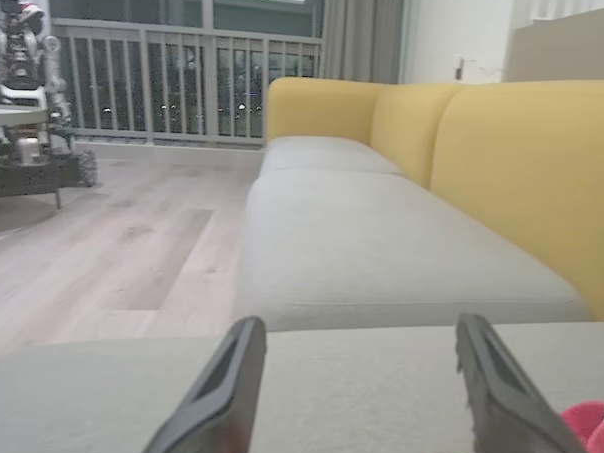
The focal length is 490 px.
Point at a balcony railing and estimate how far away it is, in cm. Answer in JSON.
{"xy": [168, 83], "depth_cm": 377.5}
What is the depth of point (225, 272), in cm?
170.6
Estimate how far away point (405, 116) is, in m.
2.137
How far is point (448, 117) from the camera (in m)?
1.628
